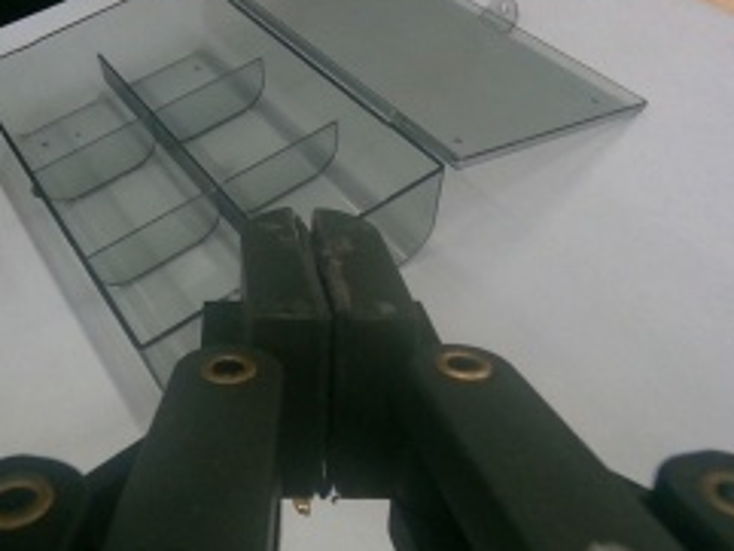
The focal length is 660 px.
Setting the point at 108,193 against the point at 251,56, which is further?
the point at 251,56

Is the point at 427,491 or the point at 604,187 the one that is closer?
the point at 427,491

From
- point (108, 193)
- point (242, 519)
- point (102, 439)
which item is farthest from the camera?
point (108, 193)

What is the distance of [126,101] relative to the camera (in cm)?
31.2

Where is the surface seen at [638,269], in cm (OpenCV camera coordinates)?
(9.8, -0.2, 26.6)

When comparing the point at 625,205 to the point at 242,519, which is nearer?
the point at 242,519

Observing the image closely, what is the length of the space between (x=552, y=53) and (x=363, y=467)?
0.303 meters

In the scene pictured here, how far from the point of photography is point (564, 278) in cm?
26.3

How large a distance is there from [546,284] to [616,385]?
4.4cm

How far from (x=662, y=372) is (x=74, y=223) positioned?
236 millimetres

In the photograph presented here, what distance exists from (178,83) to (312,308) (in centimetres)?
28.5

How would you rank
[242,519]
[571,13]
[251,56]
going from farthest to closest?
1. [571,13]
2. [251,56]
3. [242,519]

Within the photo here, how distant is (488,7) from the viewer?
360mm

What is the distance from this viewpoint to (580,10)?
1.190 feet

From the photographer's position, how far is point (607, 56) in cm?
34.1

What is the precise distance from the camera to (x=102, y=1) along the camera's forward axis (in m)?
0.390

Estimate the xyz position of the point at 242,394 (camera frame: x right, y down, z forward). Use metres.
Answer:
(-0.014, 0.013, 0.070)

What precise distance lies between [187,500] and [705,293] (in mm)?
245

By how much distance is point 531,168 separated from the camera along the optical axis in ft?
0.976

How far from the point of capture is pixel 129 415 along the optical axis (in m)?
0.227

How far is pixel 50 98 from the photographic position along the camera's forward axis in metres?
0.308

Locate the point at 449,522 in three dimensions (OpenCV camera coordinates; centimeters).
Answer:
(0.8, 2.5, 6.9)

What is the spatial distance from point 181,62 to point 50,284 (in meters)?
0.149
